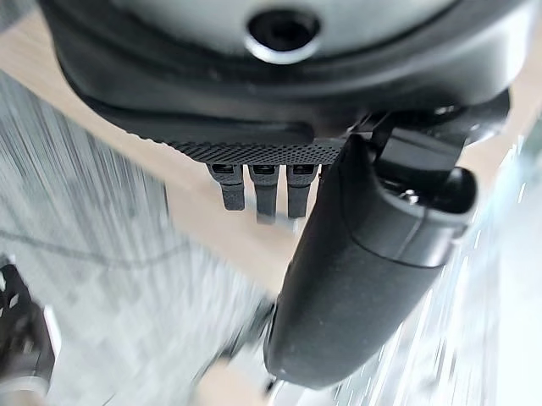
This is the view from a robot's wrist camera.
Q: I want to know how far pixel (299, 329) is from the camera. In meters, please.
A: Approximately 0.071m.
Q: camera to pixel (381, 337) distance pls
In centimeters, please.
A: Its depth is about 6.3cm.
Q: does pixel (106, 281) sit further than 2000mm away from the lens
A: No.
